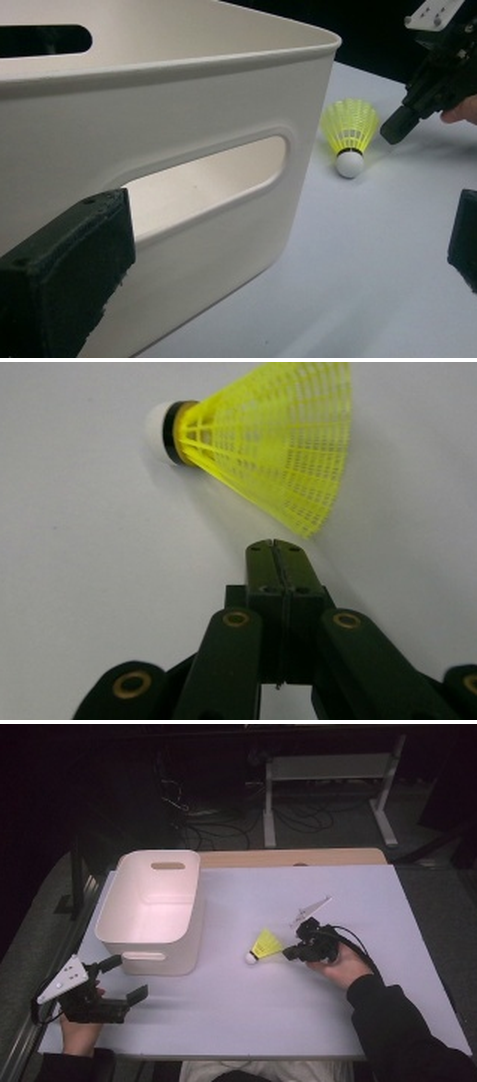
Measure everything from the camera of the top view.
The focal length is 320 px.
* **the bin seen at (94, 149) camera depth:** 9.9 centimeters.
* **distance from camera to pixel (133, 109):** 10.0 centimeters.
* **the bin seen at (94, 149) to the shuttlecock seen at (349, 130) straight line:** 28.2 centimeters.
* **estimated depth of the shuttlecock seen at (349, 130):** 32.8 centimeters.
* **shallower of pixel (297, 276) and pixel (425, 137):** Pixel (297, 276).
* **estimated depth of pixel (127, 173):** 11.0 centimeters.
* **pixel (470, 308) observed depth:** 20.2 centimeters.
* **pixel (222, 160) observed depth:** 28.2 centimeters.
